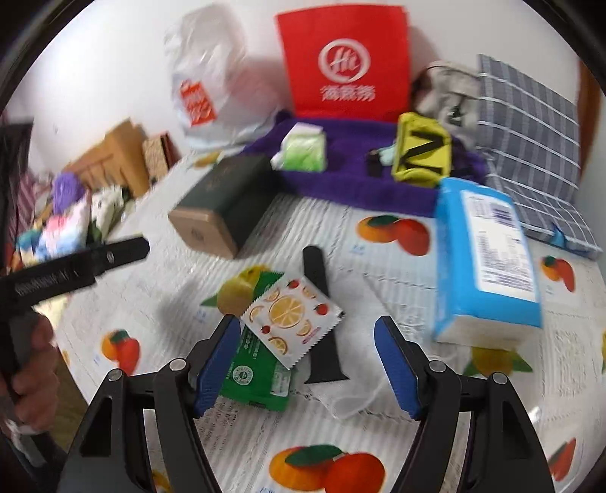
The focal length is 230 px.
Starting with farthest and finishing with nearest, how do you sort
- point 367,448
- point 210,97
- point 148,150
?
point 148,150 > point 210,97 > point 367,448

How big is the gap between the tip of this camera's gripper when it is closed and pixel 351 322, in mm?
69

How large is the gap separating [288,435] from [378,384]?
0.08 m

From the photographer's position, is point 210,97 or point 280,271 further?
point 210,97

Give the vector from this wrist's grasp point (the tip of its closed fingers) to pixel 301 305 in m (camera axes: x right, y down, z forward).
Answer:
(-0.006, 0.001, 0.056)

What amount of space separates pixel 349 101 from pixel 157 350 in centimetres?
46.8

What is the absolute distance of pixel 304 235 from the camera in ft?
0.83

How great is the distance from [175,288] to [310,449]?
0.689ft

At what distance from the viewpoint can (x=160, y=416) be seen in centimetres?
4.6

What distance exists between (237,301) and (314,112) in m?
0.38

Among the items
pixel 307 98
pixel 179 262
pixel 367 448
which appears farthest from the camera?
pixel 307 98

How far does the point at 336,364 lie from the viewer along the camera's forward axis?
0.536ft

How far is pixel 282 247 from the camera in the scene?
248 millimetres

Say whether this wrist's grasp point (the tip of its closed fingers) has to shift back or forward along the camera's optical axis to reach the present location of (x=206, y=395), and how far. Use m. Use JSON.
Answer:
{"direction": "back", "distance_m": 0.063}

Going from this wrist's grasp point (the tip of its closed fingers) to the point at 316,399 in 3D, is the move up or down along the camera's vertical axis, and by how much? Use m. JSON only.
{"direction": "down", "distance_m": 0.067}

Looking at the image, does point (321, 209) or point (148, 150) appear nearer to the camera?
point (321, 209)

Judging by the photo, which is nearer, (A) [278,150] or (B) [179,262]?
(B) [179,262]

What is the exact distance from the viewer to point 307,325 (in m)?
0.17

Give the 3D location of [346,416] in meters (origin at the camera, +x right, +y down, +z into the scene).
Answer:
(0.028, 0.113, 0.138)

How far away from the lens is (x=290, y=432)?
0.14 metres

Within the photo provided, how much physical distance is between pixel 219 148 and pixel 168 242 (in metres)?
0.27

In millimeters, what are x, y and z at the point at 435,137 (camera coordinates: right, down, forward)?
(165, -157, 240)

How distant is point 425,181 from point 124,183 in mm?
1219

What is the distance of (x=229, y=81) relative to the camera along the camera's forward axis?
306 mm

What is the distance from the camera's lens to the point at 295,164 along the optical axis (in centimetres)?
29.3

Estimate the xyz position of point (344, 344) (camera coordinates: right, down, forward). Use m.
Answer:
(0.029, 0.068, 0.175)

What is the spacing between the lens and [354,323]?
185 mm
